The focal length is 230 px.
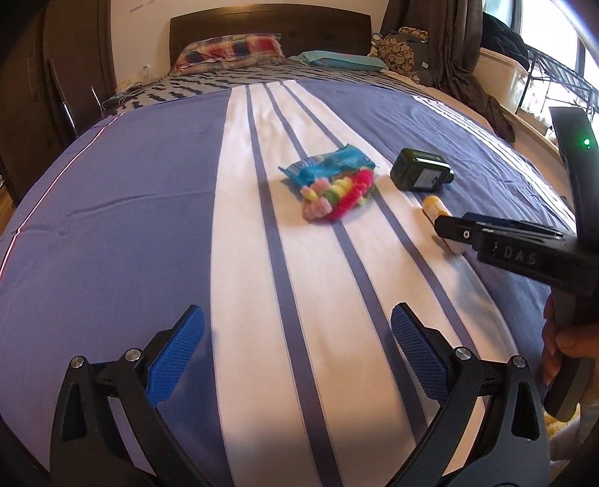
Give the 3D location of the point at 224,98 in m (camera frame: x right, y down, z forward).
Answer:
(-0.188, -0.356, 0.472)

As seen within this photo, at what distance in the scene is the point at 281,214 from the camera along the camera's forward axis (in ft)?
0.618

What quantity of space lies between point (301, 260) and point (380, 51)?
6.071 ft

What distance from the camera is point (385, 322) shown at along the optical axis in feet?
0.419

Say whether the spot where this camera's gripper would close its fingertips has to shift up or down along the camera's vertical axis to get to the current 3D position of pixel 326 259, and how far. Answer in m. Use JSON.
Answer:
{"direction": "up", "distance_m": 0.023}

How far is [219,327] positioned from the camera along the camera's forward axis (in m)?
0.123

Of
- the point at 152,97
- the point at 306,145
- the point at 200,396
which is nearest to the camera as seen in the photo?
the point at 200,396

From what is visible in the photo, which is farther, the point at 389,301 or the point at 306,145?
the point at 306,145

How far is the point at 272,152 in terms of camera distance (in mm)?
265

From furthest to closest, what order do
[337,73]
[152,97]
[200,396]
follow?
[337,73] → [152,97] → [200,396]

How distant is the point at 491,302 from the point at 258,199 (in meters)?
0.217

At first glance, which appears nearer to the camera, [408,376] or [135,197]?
[408,376]

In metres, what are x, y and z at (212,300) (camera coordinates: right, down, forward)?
(-0.055, 0.037, 0.134)

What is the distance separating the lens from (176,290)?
136 mm

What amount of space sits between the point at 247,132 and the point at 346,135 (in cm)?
14.6

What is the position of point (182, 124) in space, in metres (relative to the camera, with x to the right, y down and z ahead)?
(-0.221, -0.220, 0.352)

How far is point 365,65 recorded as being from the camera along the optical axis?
107.5 cm

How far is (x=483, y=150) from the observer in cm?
38.6

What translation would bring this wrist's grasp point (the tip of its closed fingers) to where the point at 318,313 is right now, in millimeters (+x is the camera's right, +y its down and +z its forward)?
(11, 8, 1)

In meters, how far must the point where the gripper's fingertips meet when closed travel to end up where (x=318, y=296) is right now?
0.015

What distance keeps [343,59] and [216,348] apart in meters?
1.509

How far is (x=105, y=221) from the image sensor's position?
0.178 metres

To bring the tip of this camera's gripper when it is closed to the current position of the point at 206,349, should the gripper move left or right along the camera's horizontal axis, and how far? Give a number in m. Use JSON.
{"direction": "left", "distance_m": 0.053}

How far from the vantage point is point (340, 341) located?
0.120 metres

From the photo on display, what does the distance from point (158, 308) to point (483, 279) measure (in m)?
0.245

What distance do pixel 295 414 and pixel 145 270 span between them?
142 mm

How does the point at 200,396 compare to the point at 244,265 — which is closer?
the point at 200,396
